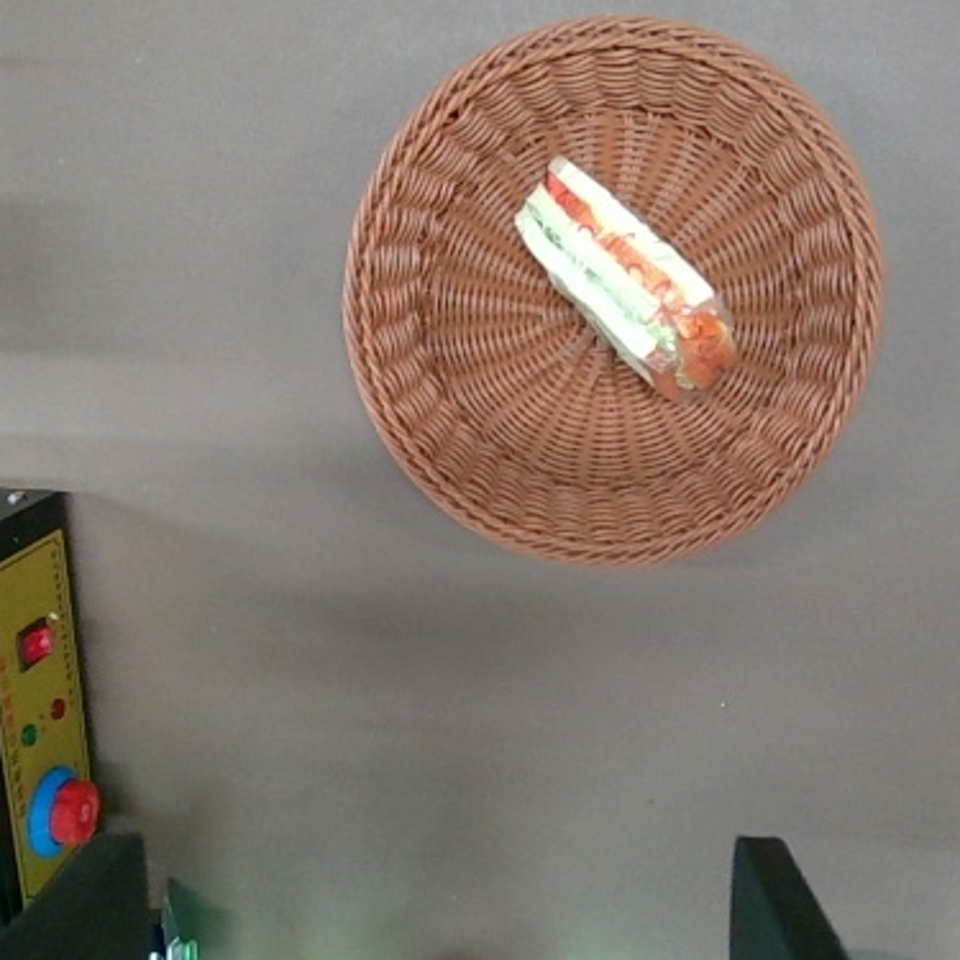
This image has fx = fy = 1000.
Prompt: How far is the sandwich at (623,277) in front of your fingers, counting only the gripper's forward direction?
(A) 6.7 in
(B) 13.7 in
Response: B

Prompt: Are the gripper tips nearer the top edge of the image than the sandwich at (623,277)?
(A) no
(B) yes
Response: A

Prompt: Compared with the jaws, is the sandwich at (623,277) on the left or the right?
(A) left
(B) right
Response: B

